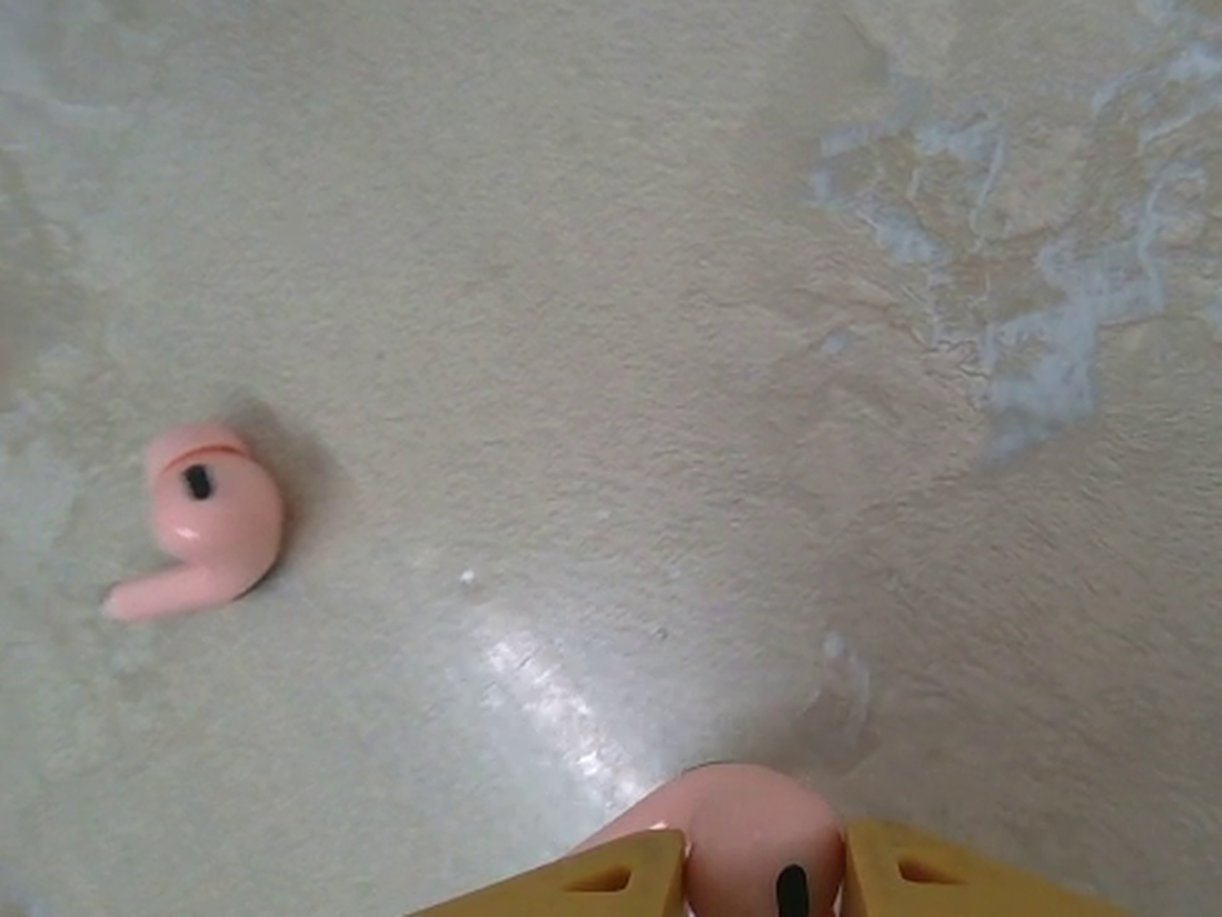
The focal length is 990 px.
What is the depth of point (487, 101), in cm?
12.3
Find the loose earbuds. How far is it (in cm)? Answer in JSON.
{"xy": [199, 519], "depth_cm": 12.1}
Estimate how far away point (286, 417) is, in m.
0.133
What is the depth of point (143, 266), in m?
0.140
